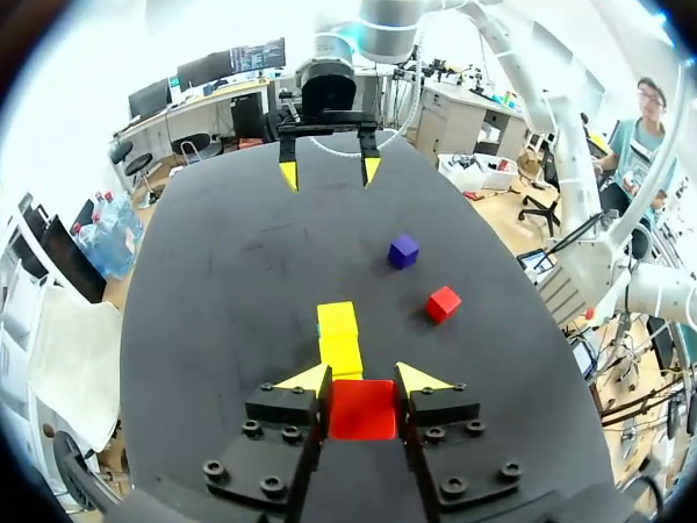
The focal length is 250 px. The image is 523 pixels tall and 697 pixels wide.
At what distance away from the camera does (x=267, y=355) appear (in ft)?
0.856

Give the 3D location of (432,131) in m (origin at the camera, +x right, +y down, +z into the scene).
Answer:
(0.689, -1.101, 1.764)

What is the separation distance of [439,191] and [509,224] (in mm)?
1573

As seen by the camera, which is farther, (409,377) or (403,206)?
(403,206)

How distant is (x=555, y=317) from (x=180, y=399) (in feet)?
2.817

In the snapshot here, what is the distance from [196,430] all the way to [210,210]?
1.277 feet

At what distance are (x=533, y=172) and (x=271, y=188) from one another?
3189mm

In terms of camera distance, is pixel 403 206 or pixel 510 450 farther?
pixel 403 206

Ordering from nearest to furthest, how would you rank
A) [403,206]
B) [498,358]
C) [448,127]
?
[498,358] < [403,206] < [448,127]

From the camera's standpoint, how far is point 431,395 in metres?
0.074

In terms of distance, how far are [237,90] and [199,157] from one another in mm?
847

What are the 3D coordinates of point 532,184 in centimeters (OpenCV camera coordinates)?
(212.6, -94.4, 215.9)

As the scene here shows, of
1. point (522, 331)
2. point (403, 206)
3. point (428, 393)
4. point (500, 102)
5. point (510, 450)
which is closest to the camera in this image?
point (428, 393)

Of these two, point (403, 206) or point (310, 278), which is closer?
point (310, 278)

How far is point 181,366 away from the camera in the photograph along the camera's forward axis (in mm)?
238

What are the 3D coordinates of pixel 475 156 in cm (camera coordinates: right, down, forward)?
(111.5, -95.7, 182.5)

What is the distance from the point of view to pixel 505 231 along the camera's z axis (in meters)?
1.567

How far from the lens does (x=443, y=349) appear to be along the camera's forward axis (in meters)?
0.270

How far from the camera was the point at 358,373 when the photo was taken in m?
0.170

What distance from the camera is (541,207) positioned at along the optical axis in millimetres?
1633

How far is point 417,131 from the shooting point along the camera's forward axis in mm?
1960

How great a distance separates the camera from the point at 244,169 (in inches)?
20.76

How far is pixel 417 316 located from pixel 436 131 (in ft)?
6.362
